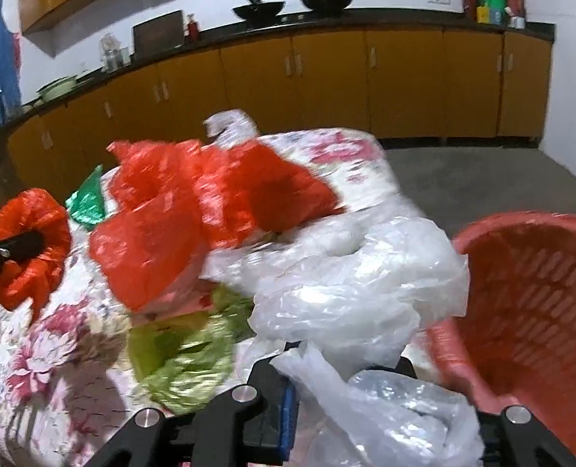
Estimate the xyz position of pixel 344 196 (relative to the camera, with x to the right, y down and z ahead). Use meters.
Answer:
(0.061, -0.041, 0.347)

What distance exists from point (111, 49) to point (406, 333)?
249.8 cm

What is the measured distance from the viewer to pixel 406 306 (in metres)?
0.098

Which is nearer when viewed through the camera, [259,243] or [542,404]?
[259,243]

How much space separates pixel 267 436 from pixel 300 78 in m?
1.713

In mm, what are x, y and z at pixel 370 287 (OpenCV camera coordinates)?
(27, 18, 104)

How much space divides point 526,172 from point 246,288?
1746 mm

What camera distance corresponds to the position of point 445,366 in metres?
0.162

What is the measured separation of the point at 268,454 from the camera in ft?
0.207

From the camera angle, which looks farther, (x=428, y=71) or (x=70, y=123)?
(x=70, y=123)

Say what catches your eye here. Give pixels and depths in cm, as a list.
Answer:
- dark countertop (386,19): 132.0 cm

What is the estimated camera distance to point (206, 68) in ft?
5.052

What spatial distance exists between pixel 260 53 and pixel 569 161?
1.834m

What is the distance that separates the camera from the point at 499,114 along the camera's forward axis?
4.931ft

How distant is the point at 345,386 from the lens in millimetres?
77

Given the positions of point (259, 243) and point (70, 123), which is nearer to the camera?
point (259, 243)

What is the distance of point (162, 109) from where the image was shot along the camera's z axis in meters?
1.674

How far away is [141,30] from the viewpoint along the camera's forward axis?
5.965 ft
